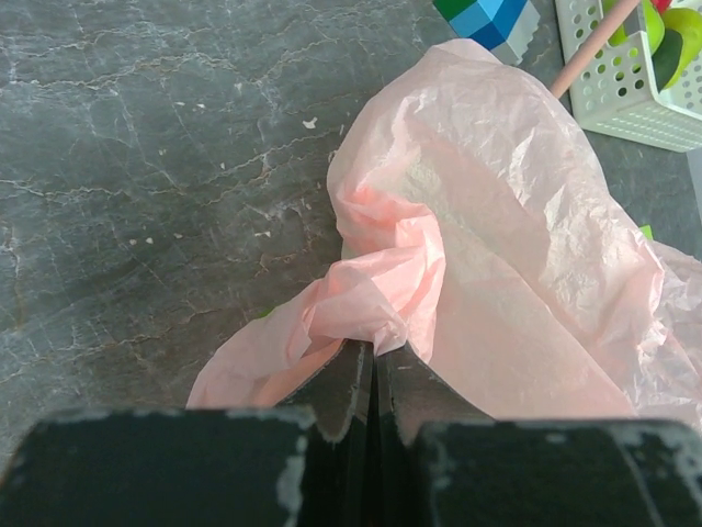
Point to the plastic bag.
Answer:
[501, 253]

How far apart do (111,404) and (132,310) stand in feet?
0.137

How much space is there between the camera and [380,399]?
3.33 inches

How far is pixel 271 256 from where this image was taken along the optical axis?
26.5cm

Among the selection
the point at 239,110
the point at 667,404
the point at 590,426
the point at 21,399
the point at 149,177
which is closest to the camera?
the point at 590,426

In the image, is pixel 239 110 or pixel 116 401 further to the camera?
pixel 239 110

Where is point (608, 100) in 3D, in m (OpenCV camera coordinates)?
(0.240, -0.152, 0.427)

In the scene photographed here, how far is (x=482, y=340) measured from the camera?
0.536 ft

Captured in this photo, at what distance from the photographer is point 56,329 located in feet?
0.679

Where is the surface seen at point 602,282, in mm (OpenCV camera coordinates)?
(96, 7, 174)

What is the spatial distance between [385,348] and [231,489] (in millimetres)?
82

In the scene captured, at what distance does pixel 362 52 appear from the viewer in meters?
0.322

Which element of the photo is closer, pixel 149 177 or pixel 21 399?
pixel 21 399

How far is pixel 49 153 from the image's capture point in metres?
0.215

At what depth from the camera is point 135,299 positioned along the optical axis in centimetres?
22.5

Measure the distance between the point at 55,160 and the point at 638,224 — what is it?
1.797 ft

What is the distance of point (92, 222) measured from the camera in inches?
8.67

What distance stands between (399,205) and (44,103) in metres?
0.168
